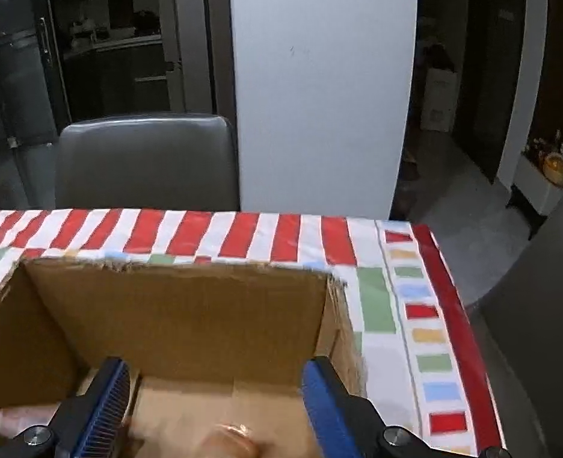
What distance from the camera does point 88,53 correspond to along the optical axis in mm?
2784

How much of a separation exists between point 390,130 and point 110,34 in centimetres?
309.1

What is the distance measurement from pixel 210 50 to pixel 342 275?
970mm

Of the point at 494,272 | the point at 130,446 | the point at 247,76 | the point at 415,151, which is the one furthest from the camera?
the point at 415,151

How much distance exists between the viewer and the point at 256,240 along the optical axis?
51.2cm

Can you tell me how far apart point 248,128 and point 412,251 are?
90.1 cm

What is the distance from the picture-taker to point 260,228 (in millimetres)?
536

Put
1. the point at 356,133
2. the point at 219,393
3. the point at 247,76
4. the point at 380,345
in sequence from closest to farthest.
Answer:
the point at 219,393
the point at 380,345
the point at 247,76
the point at 356,133

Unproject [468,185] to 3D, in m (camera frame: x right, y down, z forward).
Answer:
(1.334, -0.325, 2.379)

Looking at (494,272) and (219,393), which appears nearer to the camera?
(219,393)

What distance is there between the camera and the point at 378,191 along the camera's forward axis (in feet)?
4.556

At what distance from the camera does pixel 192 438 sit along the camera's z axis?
0.269 metres

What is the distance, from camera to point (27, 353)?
225mm

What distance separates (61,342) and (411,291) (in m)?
0.395

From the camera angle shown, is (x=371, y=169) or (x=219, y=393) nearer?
(x=219, y=393)

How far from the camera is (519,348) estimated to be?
0.592 metres

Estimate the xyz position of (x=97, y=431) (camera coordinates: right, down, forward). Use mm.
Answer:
(-46, 52, 77)

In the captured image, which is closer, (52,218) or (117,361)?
(117,361)

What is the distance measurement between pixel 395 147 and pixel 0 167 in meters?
1.831

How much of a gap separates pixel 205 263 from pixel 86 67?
3.476 m

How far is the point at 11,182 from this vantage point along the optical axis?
1.525 metres

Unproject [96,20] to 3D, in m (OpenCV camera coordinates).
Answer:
(-1.702, -2.128, 2.922)

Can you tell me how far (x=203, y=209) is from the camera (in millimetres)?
659
